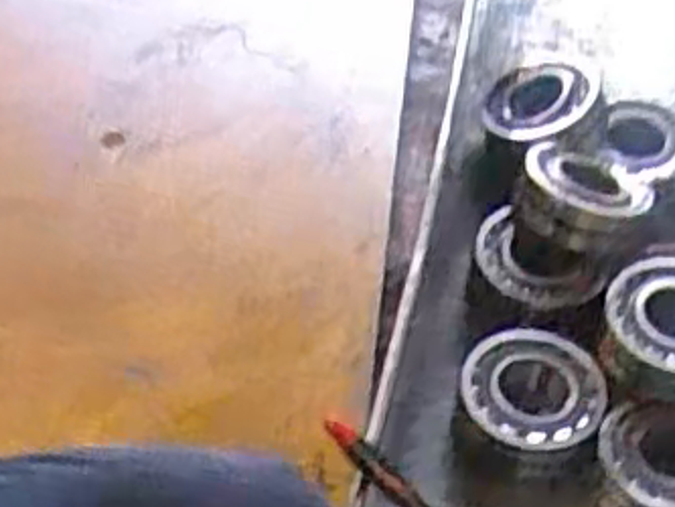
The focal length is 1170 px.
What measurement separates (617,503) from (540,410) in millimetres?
92

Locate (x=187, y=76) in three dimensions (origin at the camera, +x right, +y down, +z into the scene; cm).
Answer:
(-16.0, -19.5, 138.7)

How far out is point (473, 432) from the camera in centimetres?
87.3

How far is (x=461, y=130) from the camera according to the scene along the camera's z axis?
1.078 metres

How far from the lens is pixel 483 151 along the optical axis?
1054 millimetres

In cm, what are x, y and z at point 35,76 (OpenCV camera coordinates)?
(-32.7, -19.2, 141.1)

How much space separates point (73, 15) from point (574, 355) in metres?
0.808

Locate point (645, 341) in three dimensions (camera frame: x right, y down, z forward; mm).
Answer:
(235, 66, 865)

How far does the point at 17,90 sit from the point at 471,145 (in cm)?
58.1

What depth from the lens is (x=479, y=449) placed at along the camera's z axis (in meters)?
0.869

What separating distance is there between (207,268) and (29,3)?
46.2cm

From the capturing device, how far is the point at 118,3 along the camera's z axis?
1.456 metres

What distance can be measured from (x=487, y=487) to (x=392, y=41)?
0.722 m

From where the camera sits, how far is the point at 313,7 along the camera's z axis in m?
1.457

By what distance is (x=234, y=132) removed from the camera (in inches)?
52.75

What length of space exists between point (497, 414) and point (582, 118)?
30.0 cm

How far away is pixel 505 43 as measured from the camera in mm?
1208

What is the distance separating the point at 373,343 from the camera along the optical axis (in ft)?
3.518
